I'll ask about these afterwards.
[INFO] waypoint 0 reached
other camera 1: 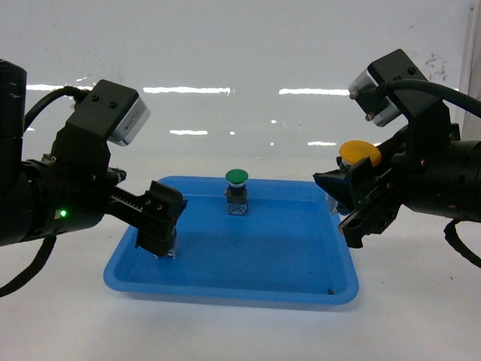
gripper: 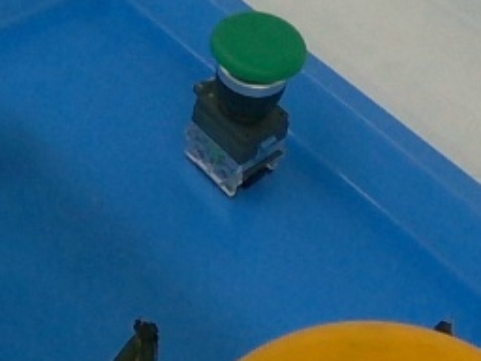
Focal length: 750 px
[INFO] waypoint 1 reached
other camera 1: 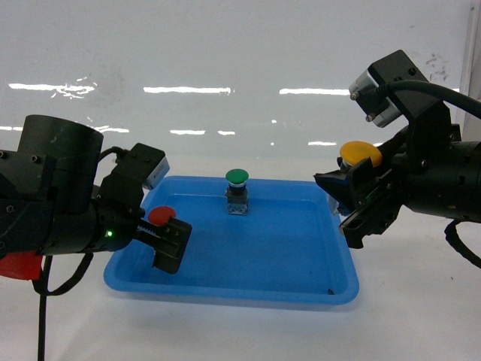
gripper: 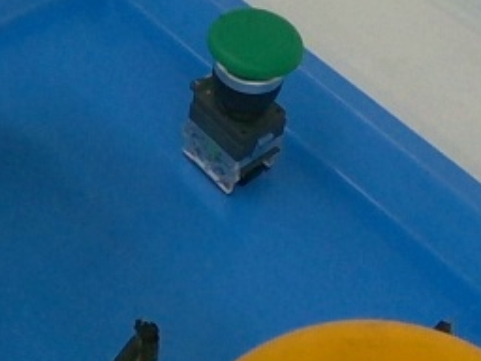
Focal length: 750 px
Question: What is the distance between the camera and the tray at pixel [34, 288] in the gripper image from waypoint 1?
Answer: 293 millimeters.

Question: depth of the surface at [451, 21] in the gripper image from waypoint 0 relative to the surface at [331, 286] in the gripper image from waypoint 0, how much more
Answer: 146 millimeters.

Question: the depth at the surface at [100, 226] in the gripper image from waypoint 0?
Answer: 317 millimeters.

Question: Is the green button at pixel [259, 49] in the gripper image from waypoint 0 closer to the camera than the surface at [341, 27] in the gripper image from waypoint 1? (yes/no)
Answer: Yes.

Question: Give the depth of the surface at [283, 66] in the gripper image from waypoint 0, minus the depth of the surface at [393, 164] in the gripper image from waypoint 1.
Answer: -52 millimeters.

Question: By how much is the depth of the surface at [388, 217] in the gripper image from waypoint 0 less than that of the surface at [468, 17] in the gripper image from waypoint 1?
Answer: 123 millimeters.

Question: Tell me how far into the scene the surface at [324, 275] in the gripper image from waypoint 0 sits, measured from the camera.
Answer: 323 millimeters.

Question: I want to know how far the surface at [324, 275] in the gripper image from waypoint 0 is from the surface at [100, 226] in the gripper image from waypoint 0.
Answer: 98 millimeters.

